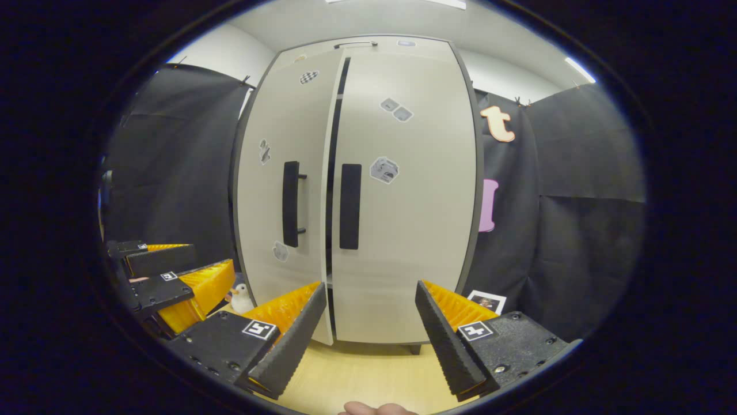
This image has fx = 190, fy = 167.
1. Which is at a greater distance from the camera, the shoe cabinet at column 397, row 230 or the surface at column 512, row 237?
The surface at column 512, row 237.
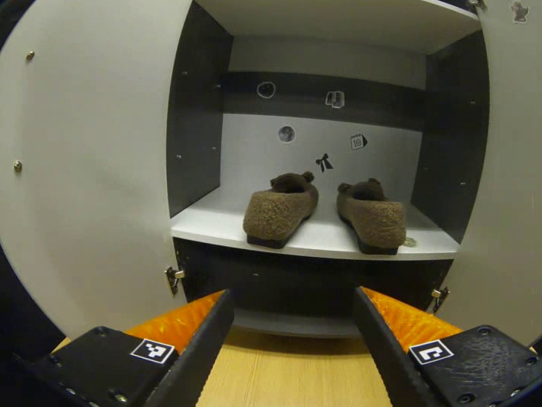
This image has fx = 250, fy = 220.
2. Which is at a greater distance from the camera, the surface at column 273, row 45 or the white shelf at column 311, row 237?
The surface at column 273, row 45.
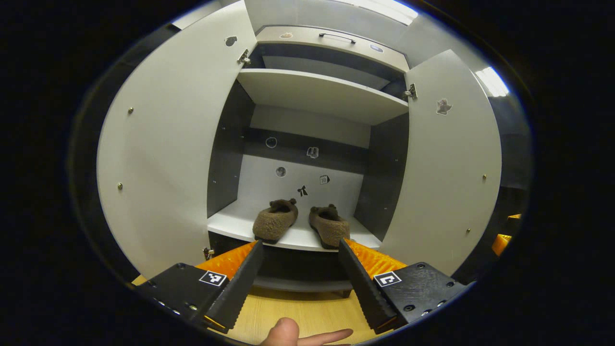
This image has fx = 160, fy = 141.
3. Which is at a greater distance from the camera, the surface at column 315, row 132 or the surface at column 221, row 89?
The surface at column 315, row 132.
